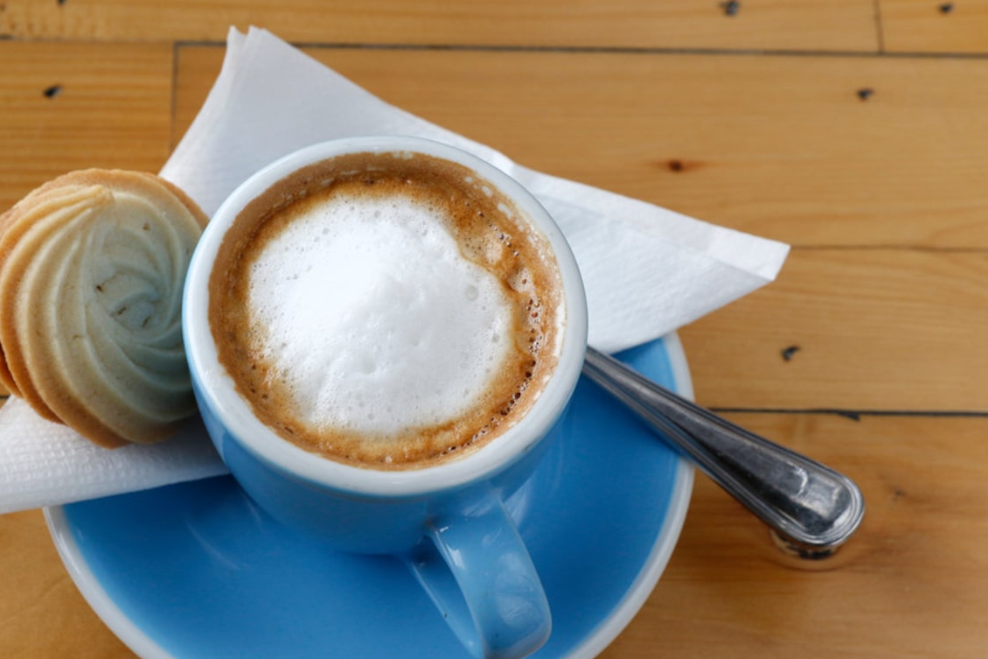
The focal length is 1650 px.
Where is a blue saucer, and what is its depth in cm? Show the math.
Position in the image: (370, 606)
Opposite edges: (115, 630), (678, 527)
Size in pixels = √((678 − 115)² + (630 − 527)²) = 572 px
Actual size ≈ 11.4 cm
Depth = focal length × actual size ÷ size in pixels = 1650 × 11.4 ÷ 572 = 32.9 cm
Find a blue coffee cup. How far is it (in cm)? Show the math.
Position in the image: (403, 501)
Opposite edges: (256, 173), (520, 655)
Size in pixels = √((520 − 256)² + (655 − 173)²) = 550 px
Actual size ≈ 10.1 cm
Depth = focal length × actual size ÷ size in pixels = 1650 × 10.1 ÷ 550 = 30.3 cm
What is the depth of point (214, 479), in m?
0.340
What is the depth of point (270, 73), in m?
0.365
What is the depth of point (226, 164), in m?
0.362
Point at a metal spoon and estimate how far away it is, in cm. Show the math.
Position in the image: (743, 464)
Opposite edges: (584, 361), (851, 535)
Size in pixels = √((851 − 584)² + (535 − 361)²) = 319 px
Actual size ≈ 6.7 cm
Depth = focal length × actual size ÷ size in pixels = 1650 × 6.7 ÷ 319 = 34.7 cm
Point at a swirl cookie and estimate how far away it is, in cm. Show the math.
Position in the image: (92, 302)
Opposite edges: (82, 171), (104, 446)
Size in pixels = √((104 − 82)² + (446 − 171)²) = 276 px
Actual size ≈ 5.4 cm
Depth = focal length × actual size ÷ size in pixels = 1650 × 5.4 ÷ 276 = 32.3 cm
